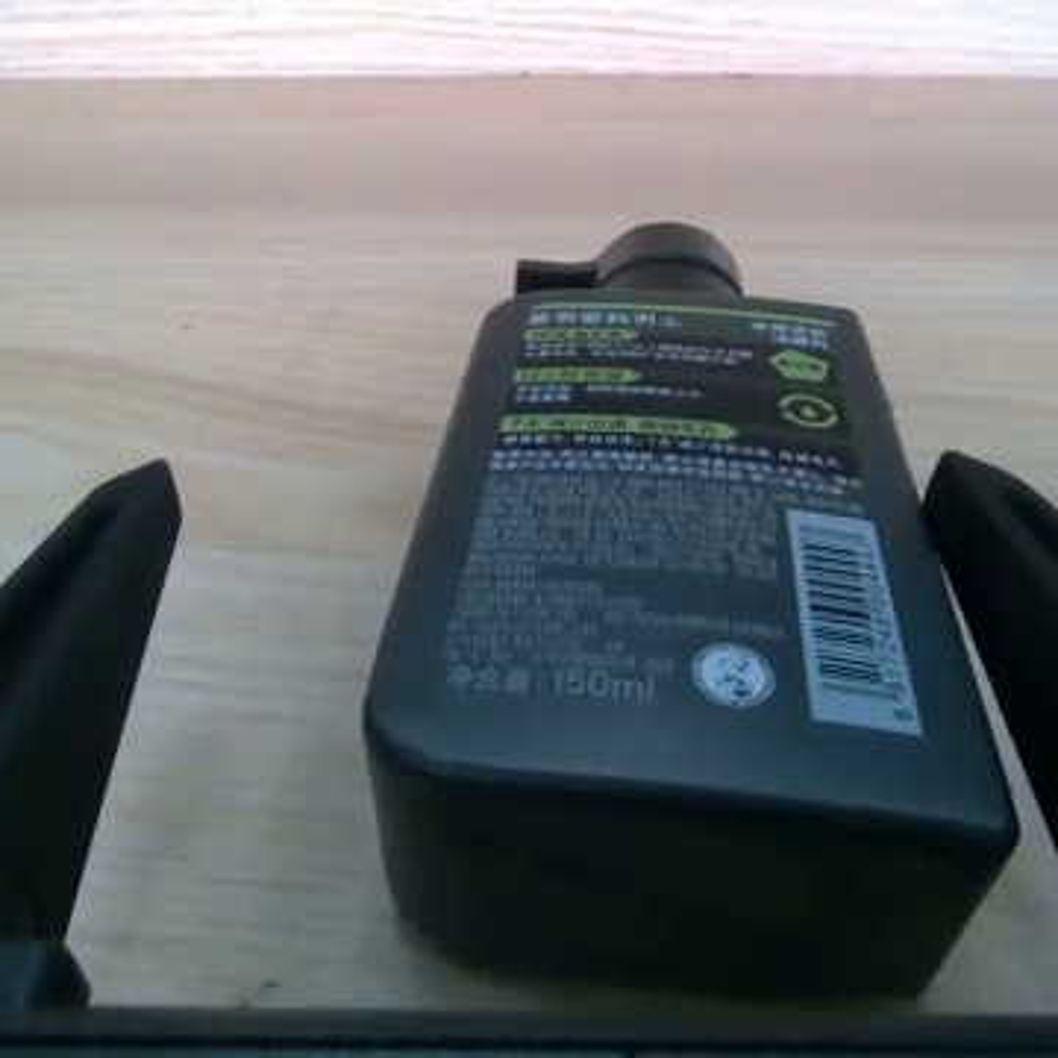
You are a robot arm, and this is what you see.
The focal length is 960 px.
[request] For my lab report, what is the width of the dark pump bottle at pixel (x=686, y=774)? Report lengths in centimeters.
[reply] 6.1 centimeters
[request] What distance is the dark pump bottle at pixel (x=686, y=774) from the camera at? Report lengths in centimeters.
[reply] 8.8 centimeters
